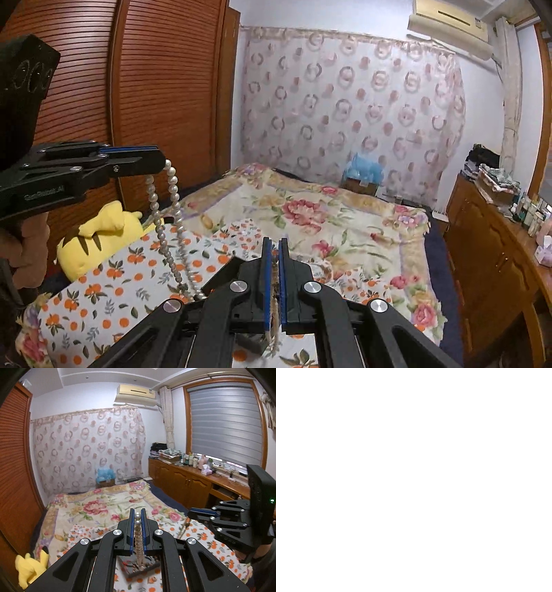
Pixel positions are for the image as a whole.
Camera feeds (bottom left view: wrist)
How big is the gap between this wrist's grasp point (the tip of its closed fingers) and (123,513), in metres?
0.886

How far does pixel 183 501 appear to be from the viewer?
1.623 meters

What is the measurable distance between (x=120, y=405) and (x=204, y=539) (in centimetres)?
235.7

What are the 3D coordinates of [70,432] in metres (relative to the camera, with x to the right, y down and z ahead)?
(-1.228, -0.967, 1.456)

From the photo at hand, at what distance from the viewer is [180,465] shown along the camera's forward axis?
5.549ft

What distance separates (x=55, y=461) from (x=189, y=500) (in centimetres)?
244.3

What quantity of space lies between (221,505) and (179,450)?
2.102 meters

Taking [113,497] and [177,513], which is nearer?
[177,513]

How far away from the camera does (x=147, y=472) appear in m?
2.481

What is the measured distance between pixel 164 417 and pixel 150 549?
7.945 feet

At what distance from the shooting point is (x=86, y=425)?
155.4 cm

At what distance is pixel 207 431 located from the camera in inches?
52.47

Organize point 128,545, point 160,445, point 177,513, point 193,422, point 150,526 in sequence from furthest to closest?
point 160,445 → point 193,422 → point 177,513 → point 150,526 → point 128,545

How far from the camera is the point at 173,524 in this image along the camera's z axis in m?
0.460

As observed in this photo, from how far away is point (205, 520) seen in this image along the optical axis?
0.460ft

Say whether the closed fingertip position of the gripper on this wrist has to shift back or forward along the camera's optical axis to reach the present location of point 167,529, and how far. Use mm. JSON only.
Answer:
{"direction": "forward", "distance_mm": 304}

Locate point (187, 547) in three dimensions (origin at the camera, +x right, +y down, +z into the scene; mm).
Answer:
(36, 45, 62)

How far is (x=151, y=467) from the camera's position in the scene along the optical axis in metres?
2.337

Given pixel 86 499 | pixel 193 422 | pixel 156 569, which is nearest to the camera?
pixel 156 569

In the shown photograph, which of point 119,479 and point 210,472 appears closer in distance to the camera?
point 210,472

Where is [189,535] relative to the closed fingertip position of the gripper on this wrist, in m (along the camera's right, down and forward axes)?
(0.228, 0.189, 0.261)

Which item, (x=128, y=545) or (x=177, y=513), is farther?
(x=177, y=513)

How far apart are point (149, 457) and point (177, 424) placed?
0.982m

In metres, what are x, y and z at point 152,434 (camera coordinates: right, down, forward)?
(0.317, -1.129, 2.168)

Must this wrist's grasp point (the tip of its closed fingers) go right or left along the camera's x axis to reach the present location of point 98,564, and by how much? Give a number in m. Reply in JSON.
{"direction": "left", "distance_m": 0.023}

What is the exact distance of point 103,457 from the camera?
194.5 cm

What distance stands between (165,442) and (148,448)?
1.574ft
